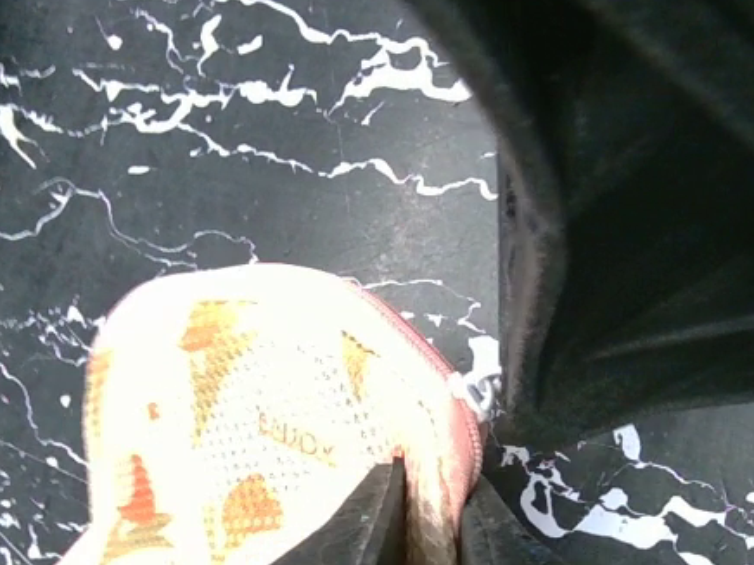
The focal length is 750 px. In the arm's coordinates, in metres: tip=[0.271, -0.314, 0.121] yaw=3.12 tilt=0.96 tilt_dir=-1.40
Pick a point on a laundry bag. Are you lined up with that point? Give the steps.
Laundry bag: pixel (239, 406)
Where the gripper would land, going straight down: (525, 471)
Offset right in the image ≈ -0.050 m
Offset up in the image ≈ 0.018 m
Image right, in the arm's axes = (cos(yaw), sin(yaw)) = (cos(3.12), sin(3.12)) = (-1.000, 0.022)
Image up, in the arm's axes = (-sin(yaw), cos(yaw)) = (-0.022, -1.000)
Move = offset right × image right + offset up × image up = -0.050 × (-1.000, 0.022) + 0.018 × (-0.022, -1.000) = (0.050, -0.019) m
Target = tip + move = (0.271, -0.314) + (0.050, -0.019) = (0.321, -0.333) m
Distance to move = √(0.050² + (-0.019)²) = 0.053 m
Lined up (within 0.02 m)? 0.053 ≥ 0.02, so no
